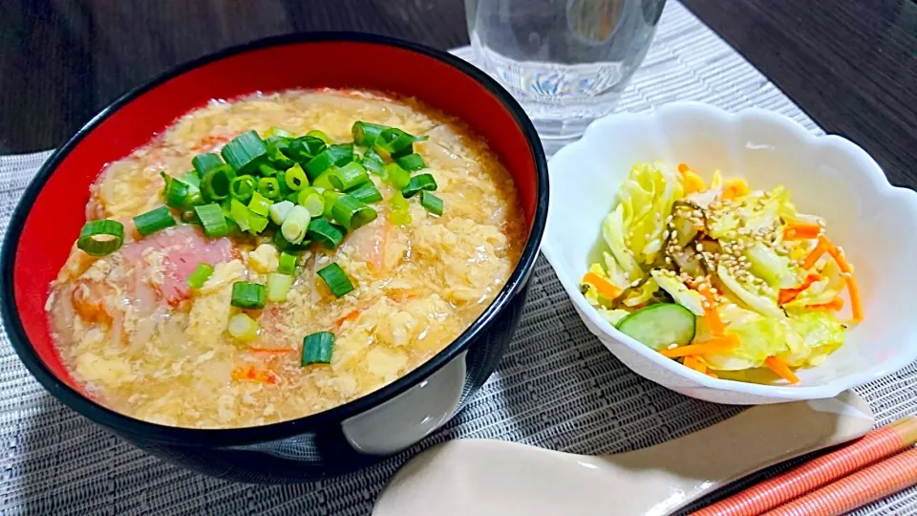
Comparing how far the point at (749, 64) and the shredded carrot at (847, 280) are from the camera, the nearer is the shredded carrot at (847, 280).
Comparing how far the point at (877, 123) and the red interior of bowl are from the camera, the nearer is the red interior of bowl.
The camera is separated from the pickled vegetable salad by thirty-five centimetres.
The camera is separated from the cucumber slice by thirty-three centimetres.
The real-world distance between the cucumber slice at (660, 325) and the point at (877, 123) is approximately sixteen centimetres.
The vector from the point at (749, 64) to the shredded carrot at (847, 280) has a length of thirteen centimetres.
